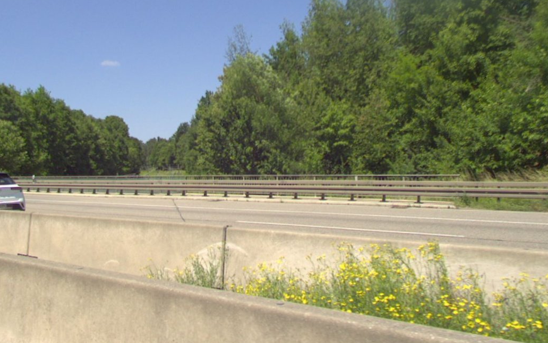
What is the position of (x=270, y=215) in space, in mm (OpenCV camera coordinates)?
(-171, 1359, 16973)

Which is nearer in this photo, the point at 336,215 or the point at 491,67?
the point at 336,215

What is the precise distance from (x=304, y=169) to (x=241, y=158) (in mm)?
3906

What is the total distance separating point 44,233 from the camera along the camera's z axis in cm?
672

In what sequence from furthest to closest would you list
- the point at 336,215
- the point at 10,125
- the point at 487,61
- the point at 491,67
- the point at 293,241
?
the point at 10,125 → the point at 487,61 → the point at 491,67 → the point at 336,215 → the point at 293,241

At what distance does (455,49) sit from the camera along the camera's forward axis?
1336 inches

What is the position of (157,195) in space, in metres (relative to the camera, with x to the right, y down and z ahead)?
(-6.78, 1.36, 30.36)

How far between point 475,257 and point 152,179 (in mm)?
23739

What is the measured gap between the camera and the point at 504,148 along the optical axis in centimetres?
2798

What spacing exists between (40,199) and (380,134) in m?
28.3

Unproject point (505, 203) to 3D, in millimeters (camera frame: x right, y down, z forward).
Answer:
(7562, 1016, 18961)

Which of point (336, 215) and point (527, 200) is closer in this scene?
point (336, 215)

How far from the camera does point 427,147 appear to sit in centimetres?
3422

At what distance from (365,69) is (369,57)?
1652 millimetres

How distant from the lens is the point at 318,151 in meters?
37.4

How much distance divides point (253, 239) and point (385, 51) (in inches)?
1478

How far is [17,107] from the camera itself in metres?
65.7

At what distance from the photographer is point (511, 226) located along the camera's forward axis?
1333 centimetres

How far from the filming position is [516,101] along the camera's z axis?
27473 millimetres

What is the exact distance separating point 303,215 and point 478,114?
1867cm

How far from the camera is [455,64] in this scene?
112 feet

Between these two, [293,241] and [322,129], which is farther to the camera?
[322,129]

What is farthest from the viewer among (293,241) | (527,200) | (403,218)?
(527,200)
